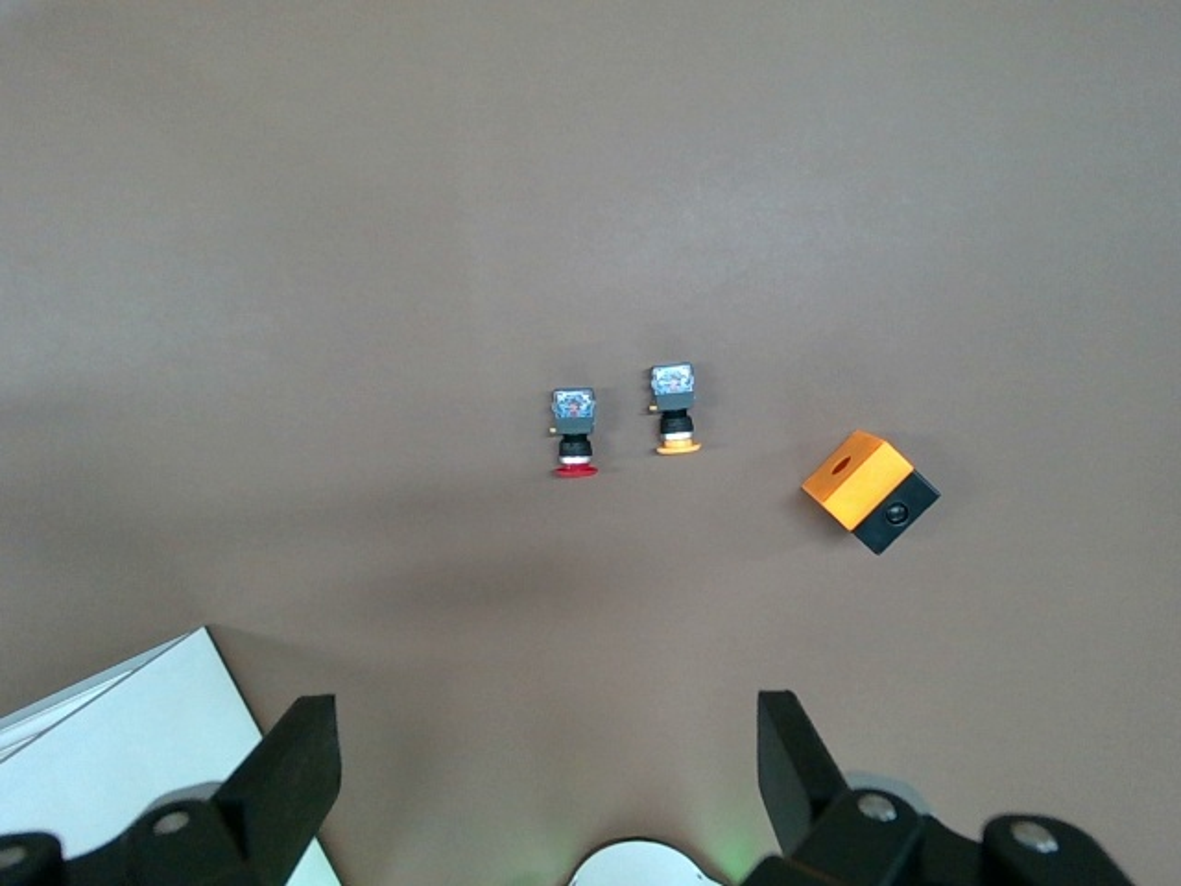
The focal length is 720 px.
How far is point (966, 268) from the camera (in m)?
0.614
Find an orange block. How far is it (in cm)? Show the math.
Position in the image: (868, 469)
Opposite edges: (826, 508), (889, 445)
Apparent span = √((889 - 826)² + (508 - 445)²) = 89 px
True span ≈ 7.0 cm
Depth = focal length · true span / apparent span = 720 · 7.0 / 89 = 56.6 cm
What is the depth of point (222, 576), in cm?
68.6
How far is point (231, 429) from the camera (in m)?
0.666
